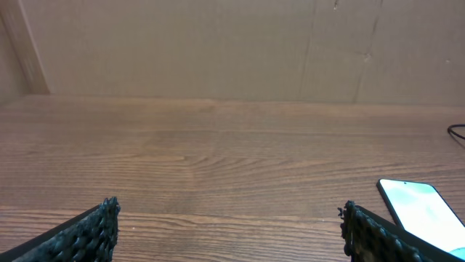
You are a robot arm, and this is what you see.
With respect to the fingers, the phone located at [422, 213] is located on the right.
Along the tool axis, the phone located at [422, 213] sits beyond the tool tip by 15.1 cm.
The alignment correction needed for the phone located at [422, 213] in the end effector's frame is 24.1 cm to the right and 15.2 cm down.
